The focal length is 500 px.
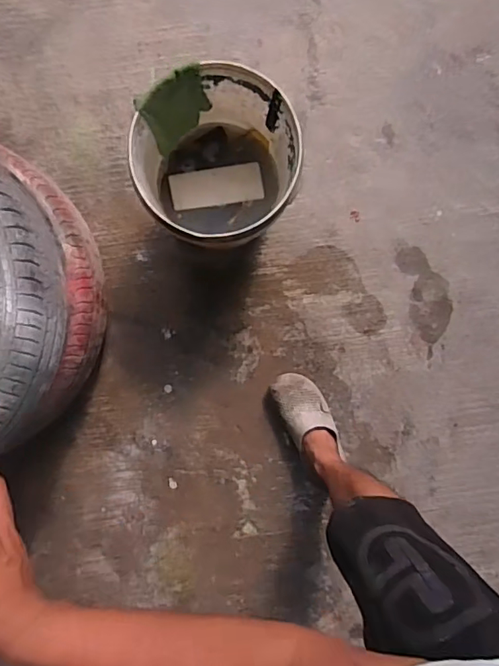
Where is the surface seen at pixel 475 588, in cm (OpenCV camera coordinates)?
(25.9, 29.2, 57.3)

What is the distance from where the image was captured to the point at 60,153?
44.65 inches

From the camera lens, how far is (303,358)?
1.18 meters

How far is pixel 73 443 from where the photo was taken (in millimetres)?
1148

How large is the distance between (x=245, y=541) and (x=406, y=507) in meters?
0.53

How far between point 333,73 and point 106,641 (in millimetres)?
1170

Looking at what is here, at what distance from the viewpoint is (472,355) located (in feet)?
3.92

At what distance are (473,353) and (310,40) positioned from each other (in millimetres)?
823

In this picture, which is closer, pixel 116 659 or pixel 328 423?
pixel 116 659

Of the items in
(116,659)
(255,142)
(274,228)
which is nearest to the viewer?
(116,659)

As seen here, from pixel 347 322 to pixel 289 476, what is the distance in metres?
0.39

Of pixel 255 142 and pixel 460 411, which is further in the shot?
pixel 460 411

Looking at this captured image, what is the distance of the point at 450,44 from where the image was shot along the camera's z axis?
117.6cm

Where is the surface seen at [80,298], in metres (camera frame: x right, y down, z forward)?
(-0.317, -0.064, 0.940)

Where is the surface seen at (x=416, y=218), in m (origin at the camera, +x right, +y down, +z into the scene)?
(0.396, -0.272, 1.186)

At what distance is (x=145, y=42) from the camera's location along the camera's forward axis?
3.742 ft

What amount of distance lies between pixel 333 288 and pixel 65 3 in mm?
894

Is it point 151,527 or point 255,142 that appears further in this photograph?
point 151,527

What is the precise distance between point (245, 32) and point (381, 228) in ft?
1.81

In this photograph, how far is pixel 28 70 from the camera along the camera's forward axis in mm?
1147

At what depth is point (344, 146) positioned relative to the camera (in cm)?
115.6

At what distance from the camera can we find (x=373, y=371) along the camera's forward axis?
3.905ft

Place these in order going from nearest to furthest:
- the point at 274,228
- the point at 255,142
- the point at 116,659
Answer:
the point at 116,659 < the point at 255,142 < the point at 274,228
